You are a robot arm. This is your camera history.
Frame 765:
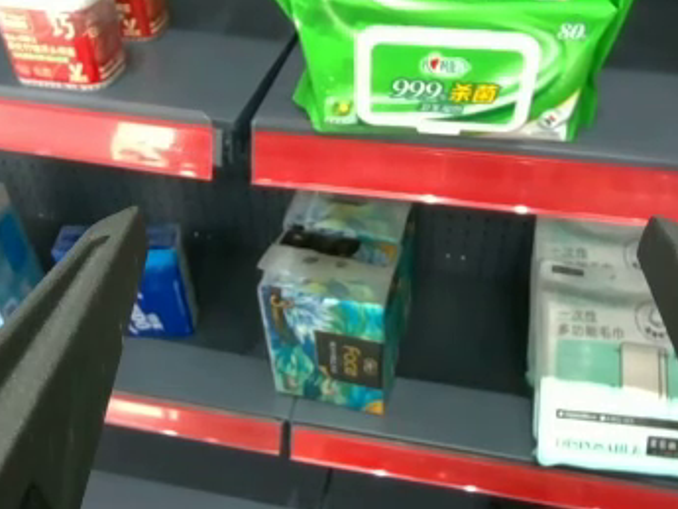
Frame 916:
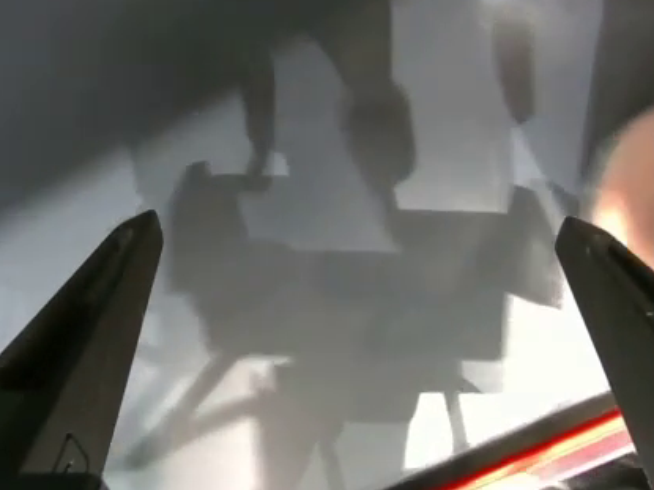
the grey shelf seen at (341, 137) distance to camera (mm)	164
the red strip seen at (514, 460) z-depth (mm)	159
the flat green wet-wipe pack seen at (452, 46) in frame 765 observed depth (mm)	402
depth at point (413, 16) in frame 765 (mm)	397
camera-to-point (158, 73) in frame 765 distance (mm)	525
